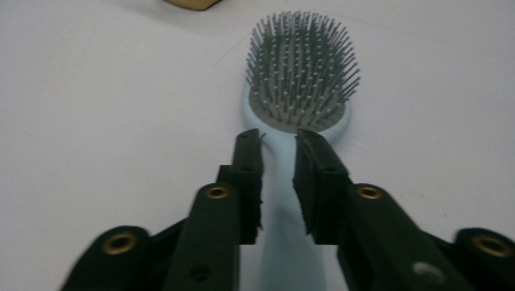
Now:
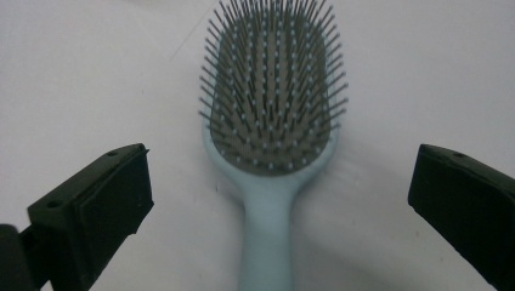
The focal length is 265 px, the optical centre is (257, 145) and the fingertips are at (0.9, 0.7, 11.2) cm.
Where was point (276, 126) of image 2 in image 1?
[302, 95]
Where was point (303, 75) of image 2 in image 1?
[324, 65]
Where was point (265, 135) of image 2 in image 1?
[293, 101]
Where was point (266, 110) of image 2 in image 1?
[295, 86]
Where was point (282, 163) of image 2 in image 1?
[307, 123]
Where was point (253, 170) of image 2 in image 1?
[283, 128]
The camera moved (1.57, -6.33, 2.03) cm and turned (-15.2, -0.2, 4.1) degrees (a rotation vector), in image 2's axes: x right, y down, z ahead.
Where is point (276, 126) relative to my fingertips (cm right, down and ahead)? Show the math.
In image 1: (302, 95)
Lens distortion: small
With the camera's turn undone = (302, 95) rotated by (15.2, 0.2, -4.1) degrees = (301, 13)
Disparity in y = 13 - 126 = -113 px
Pixels from centre = 13 - 145 = -132 px
Depth = (focal length × move down - pixels from centre × move ahead) / disparity = (265 × (-6.33) - (-132) × 2.03) / (-113) = (-1677.45 - (-267.96)) / (-113) = -1409.49 / (-113) = 12.5 cm
Right of the camera = (x - centre x) × depth / focal length = (276 - 257) × 12.5 / 265 = 0.9 cm
Down from the camera = (y - centre y) × depth / focal length = (126 - 145) × 12.5 / 265 = -0.9 cm
Offset = (right, down, depth) - fingertips = (0.9, -0.9, 12.5) - (0.9, 0.7, 11.2) = (0.0, -1.6, 1.3) cm
If I closed now, would that point be between the fingertips? no
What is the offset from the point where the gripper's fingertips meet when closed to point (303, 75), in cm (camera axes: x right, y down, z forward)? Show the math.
In image 1: (324, 65)
Lens distortion: small
With the camera's turn undone = (324, 65) rotated by (15.2, 0.2, -4.1) degrees = (324, -26)
Disparity in y = -26 - 75 = -101 px
Pixels from centre = -26 - 145 = -171 px
Depth = (focal length × move down - pixels from centre × move ahead) / disparity = (265 × (-6.33) - (-171) × 2.03) / (-101) = (-1677.45 - (-347.13)) / (-101) = -1330.32 / (-101) = 13.2 cm
Right of the camera = (x - centre x) × depth / focal length = (303 - 257) × 13.2 / 265 = 2.3 cm
Down from the camera = (y - centre y) × depth / focal length = (75 - 145) × 13.2 / 265 = -3.5 cm
Offset = (right, down, depth) - fingertips = (2.3, -3.5, 13.2) - (0.9, 0.7, 11.2) = (1.4, -4.2, 2.0) cm
If I closed now, would that point be between the fingertips? no
